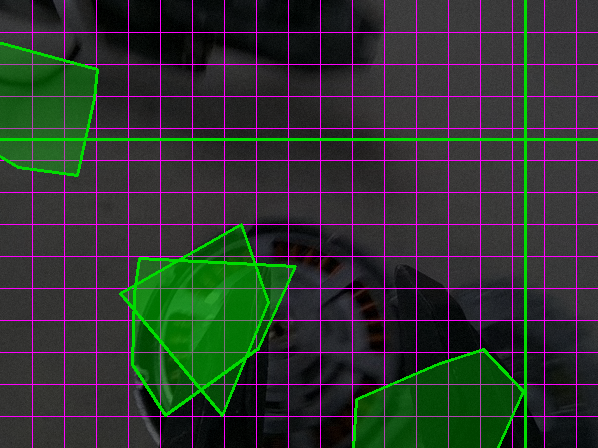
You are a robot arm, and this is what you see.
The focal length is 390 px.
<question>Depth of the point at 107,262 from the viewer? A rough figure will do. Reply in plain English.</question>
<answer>Approximately 17 centimetres.</answer>
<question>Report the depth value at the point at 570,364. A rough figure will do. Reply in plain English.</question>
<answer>The point at 570,364 sits about 15 centimetres away.</answer>
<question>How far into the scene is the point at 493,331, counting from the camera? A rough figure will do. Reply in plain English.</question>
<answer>I'd estimate 15 centimetres.</answer>
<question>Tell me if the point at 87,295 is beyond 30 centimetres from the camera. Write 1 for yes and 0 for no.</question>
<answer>0</answer>
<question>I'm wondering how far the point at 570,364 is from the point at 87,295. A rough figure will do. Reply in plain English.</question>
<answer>Roughly 19 centimetres in a straight line.</answer>
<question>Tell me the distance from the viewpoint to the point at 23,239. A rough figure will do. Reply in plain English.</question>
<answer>Approximately 17 centimetres.</answer>
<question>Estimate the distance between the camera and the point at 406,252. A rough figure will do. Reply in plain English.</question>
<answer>Roughly 18 centimetres.</answer>
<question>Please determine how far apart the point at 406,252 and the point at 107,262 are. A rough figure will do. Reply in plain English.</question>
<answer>I'd say 13 centimetres.</answer>
